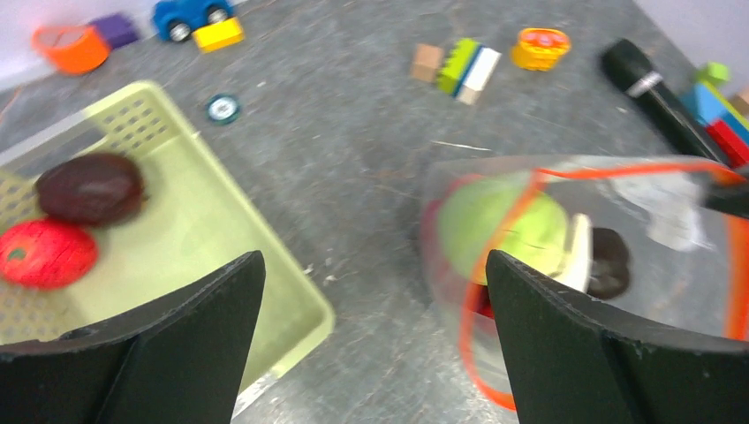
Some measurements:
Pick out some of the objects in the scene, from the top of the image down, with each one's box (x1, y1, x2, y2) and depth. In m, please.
1. yellow toy block: [193, 17, 244, 53]; 0.457 m
2. orange plastic toy: [32, 26, 110, 75]; 0.416 m
3. orange plastic toy: [511, 28, 571, 71]; 0.475 m
4. green toy block: [436, 38, 480, 95]; 0.453 m
5. black microphone: [601, 39, 729, 165]; 0.478 m
6. wooden block: [411, 43, 443, 82]; 0.457 m
7. wooden block: [457, 47, 501, 105]; 0.455 m
8. green toy block: [696, 62, 730, 87]; 0.500 m
9. light green plastic basket: [0, 81, 334, 390]; 0.401 m
10. wooden block: [681, 82, 728, 126]; 0.473 m
11. dark purple eggplant: [35, 153, 144, 227]; 0.334 m
12. red tomato: [0, 219, 98, 290]; 0.320 m

